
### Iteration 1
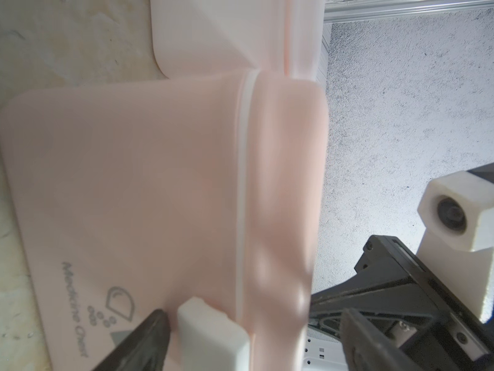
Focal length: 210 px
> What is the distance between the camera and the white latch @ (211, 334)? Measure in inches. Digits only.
2.8
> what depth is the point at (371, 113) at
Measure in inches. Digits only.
23.9
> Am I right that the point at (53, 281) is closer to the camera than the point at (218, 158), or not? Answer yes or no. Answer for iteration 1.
No
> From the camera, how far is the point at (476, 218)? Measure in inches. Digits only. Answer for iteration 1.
3.9

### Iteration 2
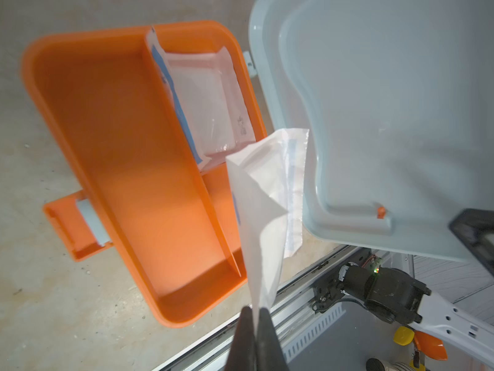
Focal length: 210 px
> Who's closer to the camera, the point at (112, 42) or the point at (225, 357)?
point at (112, 42)
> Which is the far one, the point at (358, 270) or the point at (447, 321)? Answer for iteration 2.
point at (358, 270)

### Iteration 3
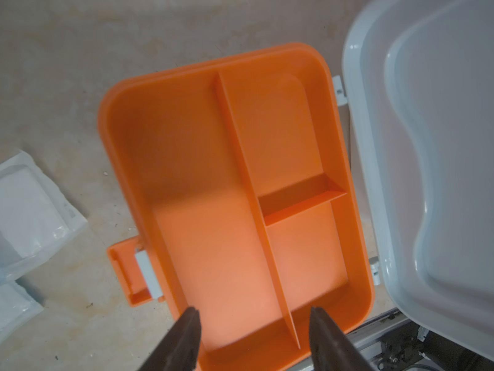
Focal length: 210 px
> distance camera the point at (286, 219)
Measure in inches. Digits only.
6.4
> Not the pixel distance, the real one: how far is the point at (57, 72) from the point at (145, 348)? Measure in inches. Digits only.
12.2
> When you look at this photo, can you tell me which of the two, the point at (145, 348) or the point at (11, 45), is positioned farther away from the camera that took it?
point at (145, 348)
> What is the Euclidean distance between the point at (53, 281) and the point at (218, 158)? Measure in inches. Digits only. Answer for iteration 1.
4.8
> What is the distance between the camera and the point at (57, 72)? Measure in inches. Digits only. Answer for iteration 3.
8.6
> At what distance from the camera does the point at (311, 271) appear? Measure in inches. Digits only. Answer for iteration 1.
3.1
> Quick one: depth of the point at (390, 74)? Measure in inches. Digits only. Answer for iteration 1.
23.0
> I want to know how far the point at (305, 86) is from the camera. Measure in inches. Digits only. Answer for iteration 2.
8.6
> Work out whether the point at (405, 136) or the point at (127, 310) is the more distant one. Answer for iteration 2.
point at (127, 310)
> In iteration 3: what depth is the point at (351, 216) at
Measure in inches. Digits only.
6.3
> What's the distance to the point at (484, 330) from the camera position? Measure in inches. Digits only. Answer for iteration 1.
4.5
